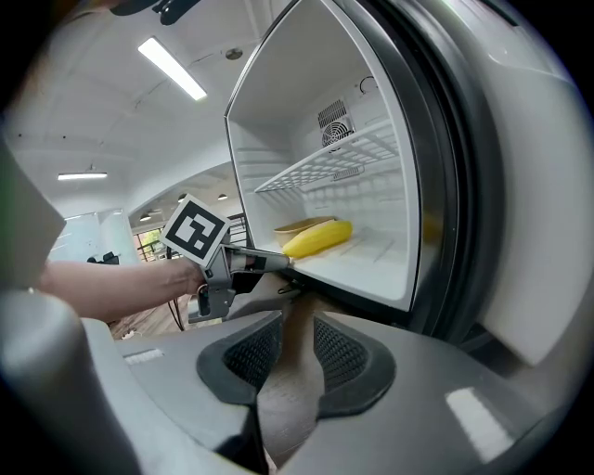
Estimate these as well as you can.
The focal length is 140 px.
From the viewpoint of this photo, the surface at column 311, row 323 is 0.191 metres away.
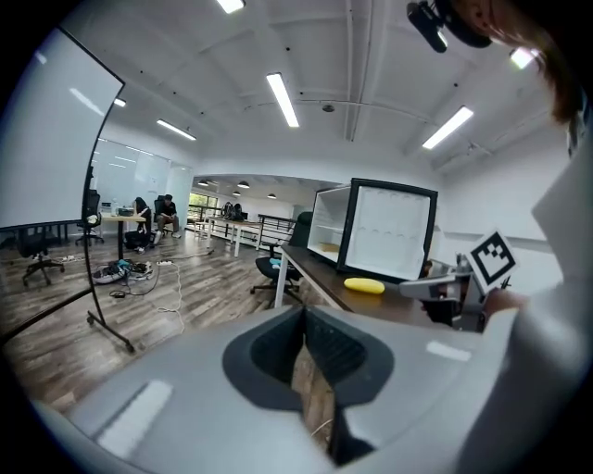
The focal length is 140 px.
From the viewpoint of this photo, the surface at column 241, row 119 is 3.264 metres away.
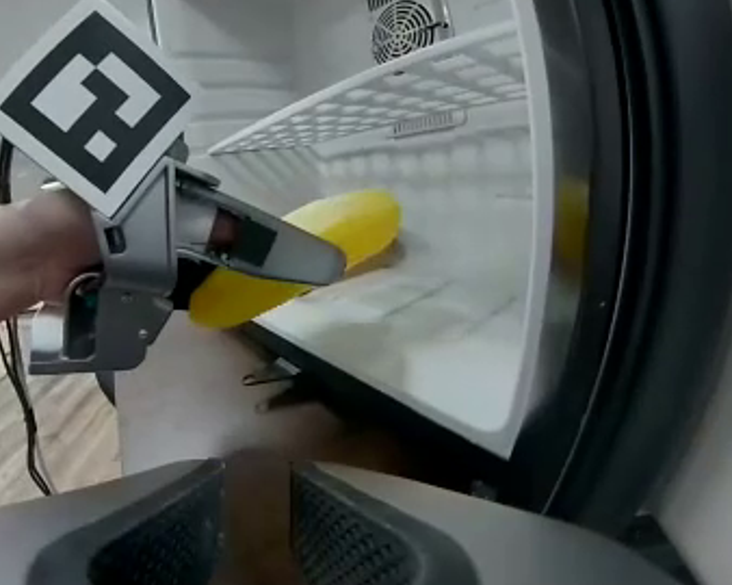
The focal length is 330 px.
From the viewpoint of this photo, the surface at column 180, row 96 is 0.098 metres away.
